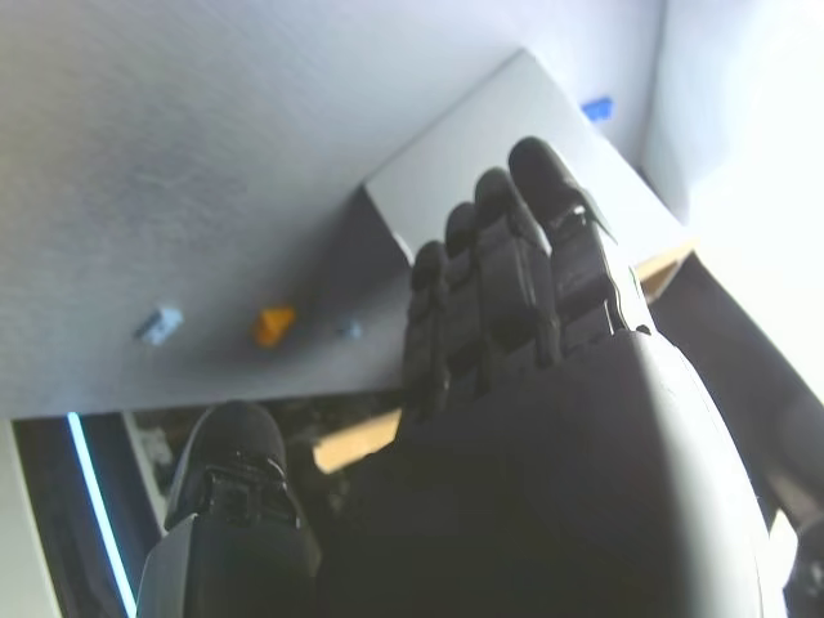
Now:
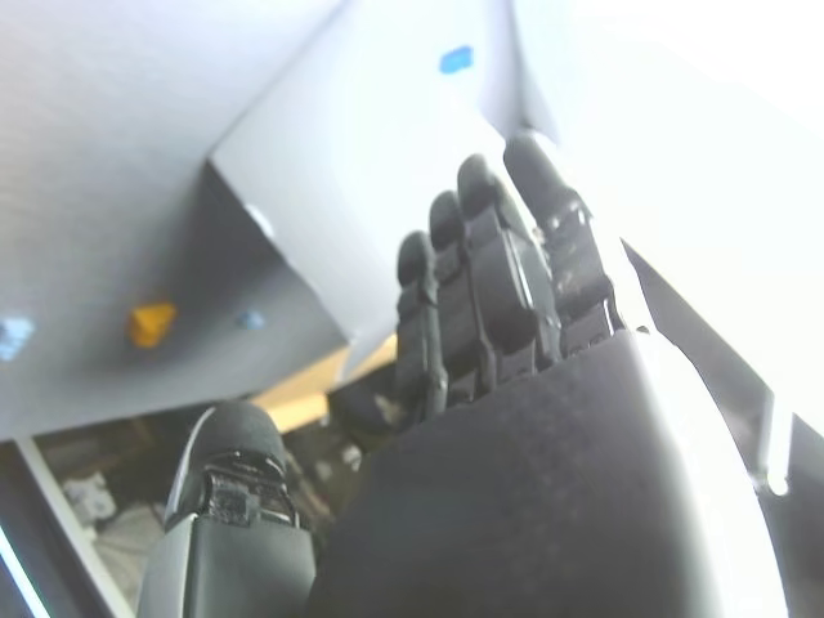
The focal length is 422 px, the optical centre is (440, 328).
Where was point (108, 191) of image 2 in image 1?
[276, 207]
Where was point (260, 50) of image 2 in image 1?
[431, 93]
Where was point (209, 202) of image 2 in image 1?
[354, 222]
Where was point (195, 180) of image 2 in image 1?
[346, 203]
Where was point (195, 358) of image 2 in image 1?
[297, 359]
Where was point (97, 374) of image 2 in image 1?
[217, 363]
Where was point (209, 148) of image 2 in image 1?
[366, 176]
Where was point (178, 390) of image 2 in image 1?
[274, 386]
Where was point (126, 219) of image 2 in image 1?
[282, 232]
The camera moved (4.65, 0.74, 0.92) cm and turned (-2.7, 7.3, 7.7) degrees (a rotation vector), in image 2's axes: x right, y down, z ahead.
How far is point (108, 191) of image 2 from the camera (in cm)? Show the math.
Same point in image 1: (276, 207)
Lens distortion: small
Corrected for the turn = (276, 207) rotated by (2.7, -7.3, -7.7) degrees = (190, 206)
Disparity in x = 190 - 108 = 82 px
Pixels from centre = 190 - 440 = -250 px
Depth = (focal length * move right - pixels from centre * move ahead) / disparity = (422 * 4.65 - (-250) * 0.92) / 82 = (1962.3 - (-230)) / 82 = 2192.3 / 82 = 26.7 cm
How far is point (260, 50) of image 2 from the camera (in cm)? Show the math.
Same point in image 1: (431, 93)
Lens distortion: small
Corrected for the turn = (431, 93) rotated by (2.7, -7.3, -7.7) degrees = (341, 69)
Disparity in x = 341 - 260 = 81 px
Pixels from centre = 341 - 440 = -99 px
Depth = (focal length * move right - pixels from centre * move ahead) / disparity = (422 * 4.65 - (-99) * 0.92) / 81 = (1962.3 - (-91.08)) / 81 = 2053.38 / 81 = 25.4 cm
